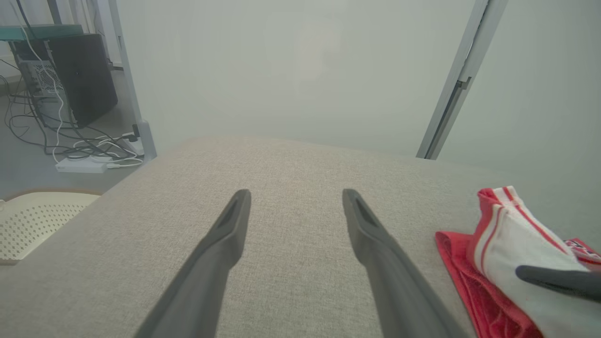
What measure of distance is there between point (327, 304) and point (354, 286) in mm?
29

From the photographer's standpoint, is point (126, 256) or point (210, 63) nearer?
point (126, 256)

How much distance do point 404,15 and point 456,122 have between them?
0.334 m

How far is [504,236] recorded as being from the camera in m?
0.168

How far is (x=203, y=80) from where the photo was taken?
678 millimetres

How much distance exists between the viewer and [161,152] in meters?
0.842

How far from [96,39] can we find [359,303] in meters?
1.811

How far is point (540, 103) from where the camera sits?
0.593m

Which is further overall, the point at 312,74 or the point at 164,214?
the point at 312,74

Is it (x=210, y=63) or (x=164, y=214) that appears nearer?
(x=164, y=214)

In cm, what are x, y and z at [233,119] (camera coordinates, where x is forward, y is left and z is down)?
(73.5, 21.0, -14.1)

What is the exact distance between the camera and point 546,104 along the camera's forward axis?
23.23 inches

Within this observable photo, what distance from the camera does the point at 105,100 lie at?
4.567 ft

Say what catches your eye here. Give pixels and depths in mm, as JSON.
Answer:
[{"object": "garment", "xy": [507, 244], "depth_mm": 166}]

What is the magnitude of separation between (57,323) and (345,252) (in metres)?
0.232

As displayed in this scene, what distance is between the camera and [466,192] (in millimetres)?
327

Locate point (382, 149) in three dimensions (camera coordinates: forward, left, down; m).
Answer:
(0.719, -0.263, -0.044)

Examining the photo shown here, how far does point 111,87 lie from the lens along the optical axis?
144.9 cm
